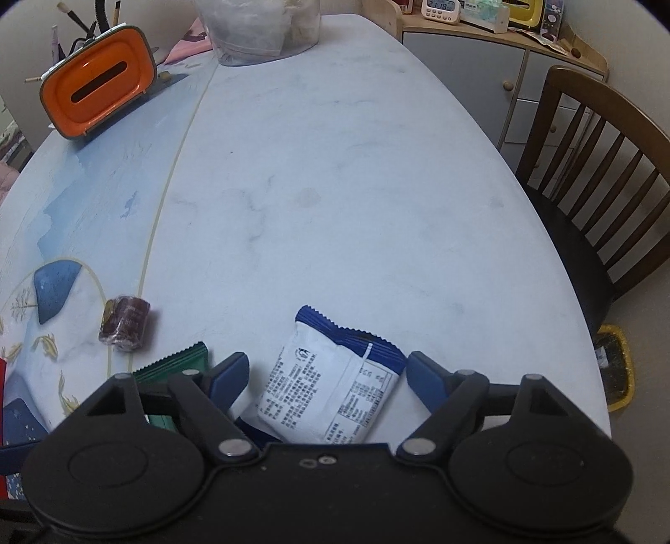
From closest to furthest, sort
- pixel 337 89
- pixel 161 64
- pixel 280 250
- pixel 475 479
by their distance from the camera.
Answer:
1. pixel 475 479
2. pixel 280 250
3. pixel 337 89
4. pixel 161 64

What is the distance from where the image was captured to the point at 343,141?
0.843 ft

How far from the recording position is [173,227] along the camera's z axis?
0.733ft

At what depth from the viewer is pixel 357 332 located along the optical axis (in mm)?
144

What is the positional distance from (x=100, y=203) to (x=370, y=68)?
1.213 feet

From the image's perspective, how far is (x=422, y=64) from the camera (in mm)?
348

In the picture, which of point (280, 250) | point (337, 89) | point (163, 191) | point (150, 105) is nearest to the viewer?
point (280, 250)

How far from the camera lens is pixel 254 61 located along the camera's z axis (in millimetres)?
382

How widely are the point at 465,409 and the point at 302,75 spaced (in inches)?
16.42

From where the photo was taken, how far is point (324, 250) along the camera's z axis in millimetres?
200

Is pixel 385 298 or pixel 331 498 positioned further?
pixel 385 298

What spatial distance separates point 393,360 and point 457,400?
0.195 feet

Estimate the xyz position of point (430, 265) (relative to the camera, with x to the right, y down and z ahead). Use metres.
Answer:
(0.063, -0.013, 0.188)

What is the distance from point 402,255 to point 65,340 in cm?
26.6

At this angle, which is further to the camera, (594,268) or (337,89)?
(594,268)

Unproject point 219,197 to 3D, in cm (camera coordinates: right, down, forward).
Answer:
(-8.9, -7.1, 23.4)

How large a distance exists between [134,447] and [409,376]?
4.46 inches

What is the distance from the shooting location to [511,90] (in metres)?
0.503

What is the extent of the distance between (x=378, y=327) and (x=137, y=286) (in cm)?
17.3

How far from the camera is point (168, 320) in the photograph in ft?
0.602

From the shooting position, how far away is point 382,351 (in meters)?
0.136

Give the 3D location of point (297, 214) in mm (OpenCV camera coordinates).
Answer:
(-22, -51, 217)
